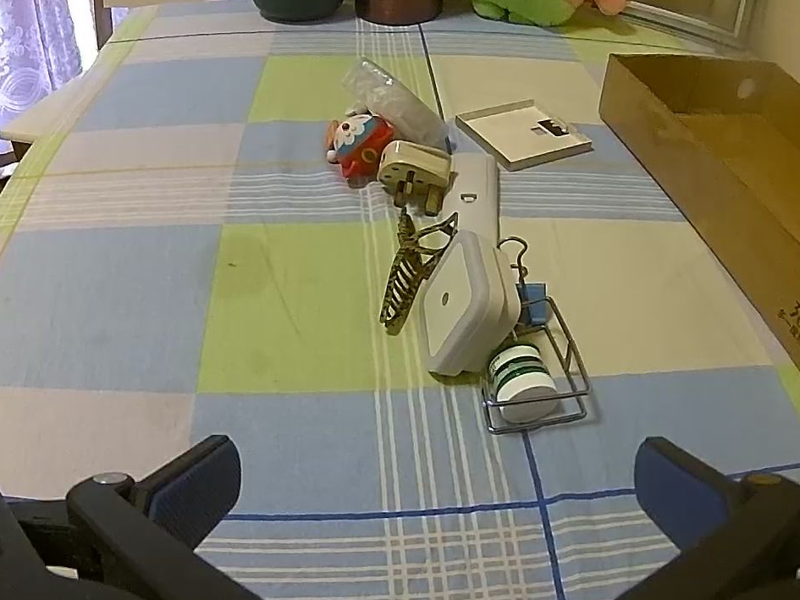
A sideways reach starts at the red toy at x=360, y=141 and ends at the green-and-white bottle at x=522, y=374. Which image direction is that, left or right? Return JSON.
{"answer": "right"}
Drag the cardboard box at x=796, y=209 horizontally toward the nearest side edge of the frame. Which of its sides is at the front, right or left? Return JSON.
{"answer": "right"}
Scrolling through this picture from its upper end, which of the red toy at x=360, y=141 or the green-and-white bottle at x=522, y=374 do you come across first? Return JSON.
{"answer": "the red toy"}
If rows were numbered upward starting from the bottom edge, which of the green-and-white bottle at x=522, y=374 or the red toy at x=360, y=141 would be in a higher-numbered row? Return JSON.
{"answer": "the red toy"}
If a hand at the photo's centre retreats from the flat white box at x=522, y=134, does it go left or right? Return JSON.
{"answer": "left"}
